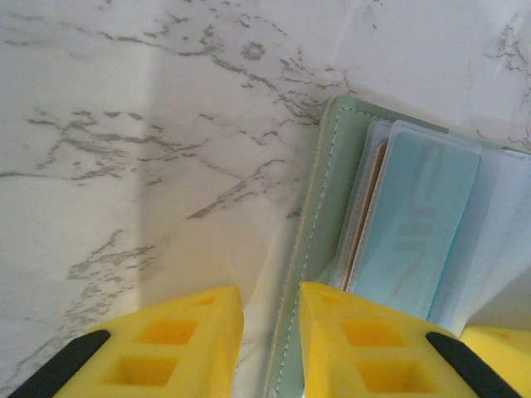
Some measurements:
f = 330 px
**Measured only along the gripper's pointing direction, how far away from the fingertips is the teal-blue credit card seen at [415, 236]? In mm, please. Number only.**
18

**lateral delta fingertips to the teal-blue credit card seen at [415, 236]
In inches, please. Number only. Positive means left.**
-1.9

